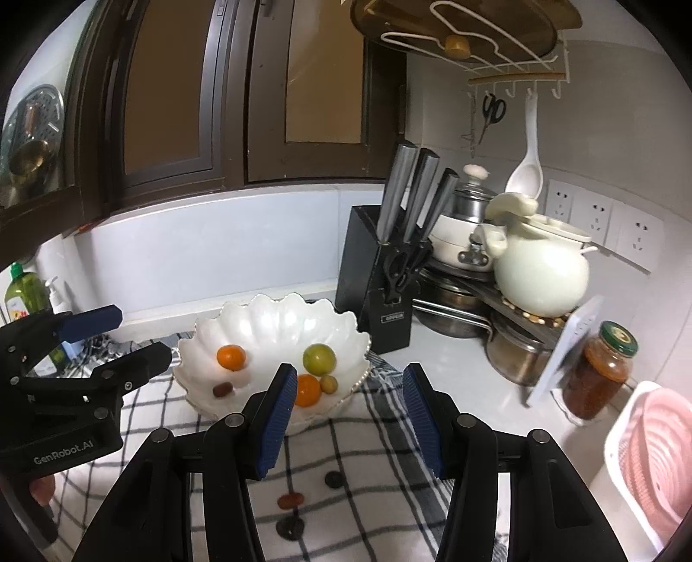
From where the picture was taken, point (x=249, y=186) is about 0.469 meters away.
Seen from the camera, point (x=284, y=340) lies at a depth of 0.453 meters.
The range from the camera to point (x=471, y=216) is 0.414 meters.
